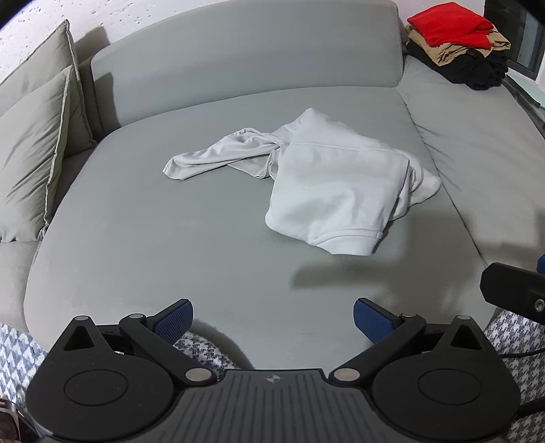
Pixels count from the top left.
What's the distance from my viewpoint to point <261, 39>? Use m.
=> about 0.46 metres
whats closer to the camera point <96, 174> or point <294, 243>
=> point <294, 243>
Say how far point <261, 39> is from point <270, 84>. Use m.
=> about 0.12 metres
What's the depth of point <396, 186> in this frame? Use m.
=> about 0.25 metres
